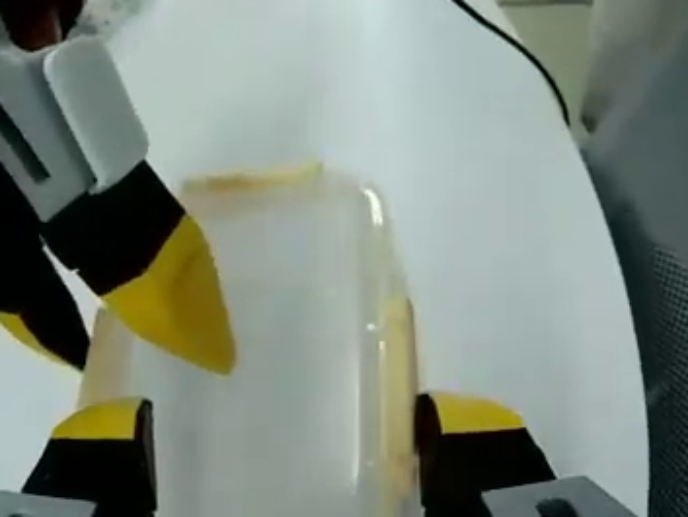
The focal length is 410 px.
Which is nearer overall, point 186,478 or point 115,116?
point 115,116

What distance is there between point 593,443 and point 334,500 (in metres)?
0.122

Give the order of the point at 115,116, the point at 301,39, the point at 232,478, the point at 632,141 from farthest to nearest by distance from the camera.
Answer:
the point at 301,39, the point at 632,141, the point at 232,478, the point at 115,116

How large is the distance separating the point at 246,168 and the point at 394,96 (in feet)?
0.381

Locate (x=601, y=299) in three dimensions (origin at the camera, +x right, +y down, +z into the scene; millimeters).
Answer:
(134, 25, 184)

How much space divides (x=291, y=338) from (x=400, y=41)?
25.1 cm

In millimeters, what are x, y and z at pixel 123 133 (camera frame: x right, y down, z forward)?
(-47, -26, 76)

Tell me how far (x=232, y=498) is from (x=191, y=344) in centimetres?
11.1

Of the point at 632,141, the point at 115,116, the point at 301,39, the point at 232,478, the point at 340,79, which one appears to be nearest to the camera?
the point at 115,116

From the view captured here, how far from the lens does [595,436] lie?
0.509 ft

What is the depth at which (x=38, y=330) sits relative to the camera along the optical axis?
0.366ft

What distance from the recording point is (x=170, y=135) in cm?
30.2

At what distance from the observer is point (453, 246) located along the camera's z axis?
0.705 feet

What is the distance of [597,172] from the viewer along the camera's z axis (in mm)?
225

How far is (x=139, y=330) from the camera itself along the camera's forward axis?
0.102 metres

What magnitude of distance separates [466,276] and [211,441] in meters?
0.152

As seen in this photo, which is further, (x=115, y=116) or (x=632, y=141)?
(x=632, y=141)

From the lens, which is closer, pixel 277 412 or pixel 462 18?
pixel 277 412

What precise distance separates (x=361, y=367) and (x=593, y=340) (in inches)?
4.62

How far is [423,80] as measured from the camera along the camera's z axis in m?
0.279

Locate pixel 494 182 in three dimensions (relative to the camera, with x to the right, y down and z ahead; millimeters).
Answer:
(89, -42, 229)

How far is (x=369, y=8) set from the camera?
0.342 metres

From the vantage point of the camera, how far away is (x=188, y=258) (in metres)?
0.102
